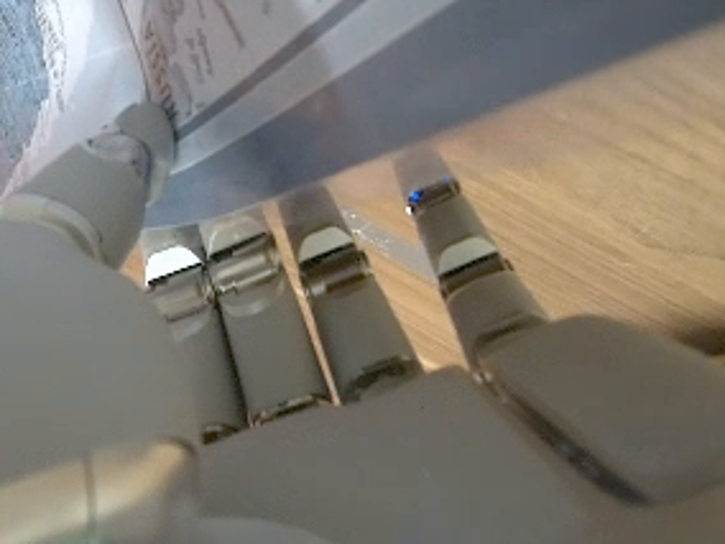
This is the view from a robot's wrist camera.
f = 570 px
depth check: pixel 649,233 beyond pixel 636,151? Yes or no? yes
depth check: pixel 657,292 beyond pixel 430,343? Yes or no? no
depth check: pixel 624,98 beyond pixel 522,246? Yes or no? no
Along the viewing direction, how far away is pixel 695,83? 16.2 cm
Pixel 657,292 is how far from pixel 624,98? 9.1 cm
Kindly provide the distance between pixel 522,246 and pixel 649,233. 4.0 cm
